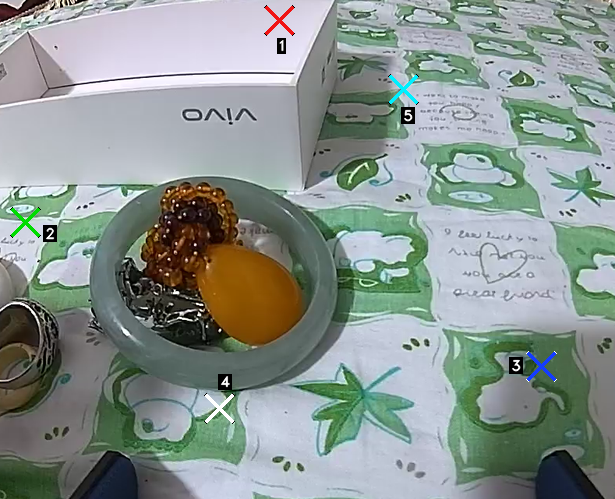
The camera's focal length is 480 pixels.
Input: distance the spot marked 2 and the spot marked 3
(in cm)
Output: 20.1
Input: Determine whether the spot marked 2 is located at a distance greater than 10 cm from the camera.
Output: yes
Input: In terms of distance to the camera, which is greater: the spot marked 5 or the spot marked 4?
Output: spot marked 5
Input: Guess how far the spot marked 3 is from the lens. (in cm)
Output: 12.1
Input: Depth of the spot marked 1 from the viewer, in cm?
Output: 22.0
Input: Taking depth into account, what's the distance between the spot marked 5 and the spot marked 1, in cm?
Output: 7.0
